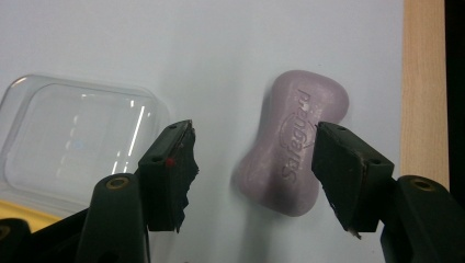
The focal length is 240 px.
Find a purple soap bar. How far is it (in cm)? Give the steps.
Location: (275, 179)
Endpoints: (266, 207), (323, 76)
Apparent size = √((323 − 266)² + (207 − 76)²) = 143 px
True size ≈ 9.0 cm
Depth = focal length × true size ÷ apparent size = 240 × 9.0 ÷ 143 = 15.1 cm
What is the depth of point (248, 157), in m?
0.150
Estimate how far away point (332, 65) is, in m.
0.183
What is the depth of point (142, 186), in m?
0.072
